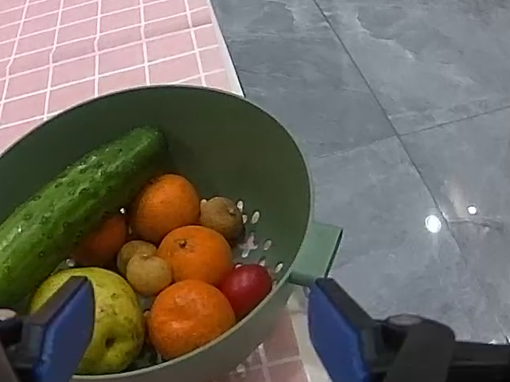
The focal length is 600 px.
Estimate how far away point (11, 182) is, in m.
0.359
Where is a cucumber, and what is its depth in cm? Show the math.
Location: (40, 235)
Endpoints: (37, 192), (82, 236)
Apparent span = √((82 − 37)² + (236 − 192)²) = 63 px
Real span ≈ 3.5 cm
Distance from the camera = focal length × real span / apparent span = 600 × 3.5 / 63 = 33.3 cm
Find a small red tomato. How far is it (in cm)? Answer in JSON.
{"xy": [245, 286], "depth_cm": 32.5}
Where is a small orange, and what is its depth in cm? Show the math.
Location: (187, 314)
Endpoints: (148, 334), (224, 296)
Apparent span = √((224 − 148)² + (334 − 296)²) = 85 px
Real span ≈ 4.5 cm
Distance from the camera = focal length × real span / apparent span = 600 × 4.5 / 85 = 31.8 cm
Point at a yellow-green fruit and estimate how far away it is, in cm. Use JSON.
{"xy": [120, 322], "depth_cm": 29.4}
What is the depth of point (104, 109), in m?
0.380
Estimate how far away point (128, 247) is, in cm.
36.1
